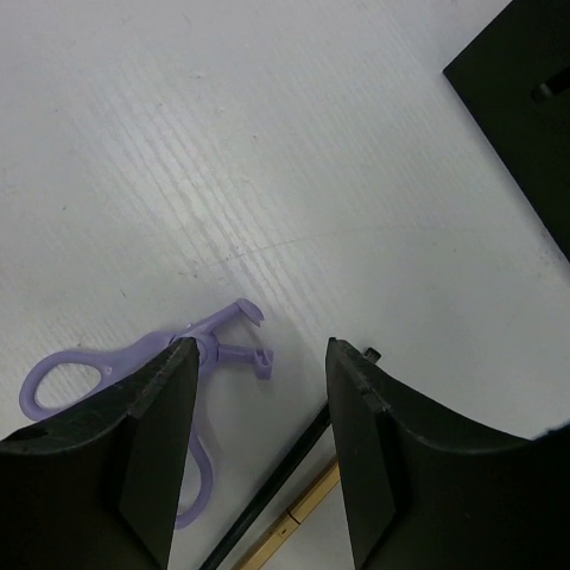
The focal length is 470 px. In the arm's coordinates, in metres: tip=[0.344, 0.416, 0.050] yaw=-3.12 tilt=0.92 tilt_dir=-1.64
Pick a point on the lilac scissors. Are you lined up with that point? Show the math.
Lilac scissors: at (221, 320)
Going straight down, the gripper lands at: (249, 340)
Offset right in the picture ≈ -0.011 m
Offset up in the picture ≈ 0.008 m
Picture right, in the arm's axes = (cos(yaw), sin(yaw)) = (cos(-3.12), sin(-3.12)) = (-1.000, -0.022)
Picture up, in the arm's axes = (-sin(yaw), cos(yaw)) = (0.022, -1.000)
Move = offset right × picture right + offset up × picture up = -0.011 × (-1.000, -0.022) + 0.008 × (0.022, -1.000) = (0.011, -0.008) m
Goal = tip + move = (0.344, 0.416) + (0.011, -0.008) = (0.355, 0.408) m
Distance to move = √(0.011² + (-0.008)²) = 0.014 m
Lined up (within 0.02 m)? 0.014 < 0.02, so yes
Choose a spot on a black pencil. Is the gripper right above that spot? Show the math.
Black pencil: at (287, 469)
Going straight down, the gripper lands at: (249, 340)
Offset right in the picture ≈ 0.016 m
Offset up in the picture ≈ -0.053 m
Picture right, in the arm's axes = (cos(yaw), sin(yaw)) = (cos(-3.12), sin(-3.12)) = (-1.000, -0.022)
Picture up, in the arm's axes = (-sin(yaw), cos(yaw)) = (0.022, -1.000)
Move = offset right × picture right + offset up × picture up = 0.016 × (-1.000, -0.022) + (-0.053) × (0.022, -1.000) = (-0.017, 0.053) m
Goal = tip + move = (0.344, 0.416) + (-0.017, 0.053) = (0.327, 0.469) m
Distance to move = √((-0.017)² + 0.053²) = 0.056 m
Lined up (within 0.02 m)? 0.056 ≥ 0.02, so no
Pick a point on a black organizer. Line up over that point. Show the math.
Black organizer: at (561, 143)
Going straight down, the gripper lands at: (249, 340)
Offset right in the picture ≈ 0.113 m
Offset up in the picture ≈ 0.073 m
Picture right, in the arm's axes = (cos(yaw), sin(yaw)) = (cos(-3.12), sin(-3.12)) = (-1.000, -0.022)
Picture up, in the arm's axes = (-sin(yaw), cos(yaw)) = (0.022, -1.000)
Move = offset right × picture right + offset up × picture up = 0.113 × (-1.000, -0.022) + 0.073 × (0.022, -1.000) = (-0.111, -0.075) m
Goal = tip + move = (0.344, 0.416) + (-0.111, -0.075) = (0.233, 0.341) m
Distance to move = √((-0.111)² + (-0.075)²) = 0.134 m
Lined up to begin with (within 0.02 m)? 0.134 ≥ 0.02, so no
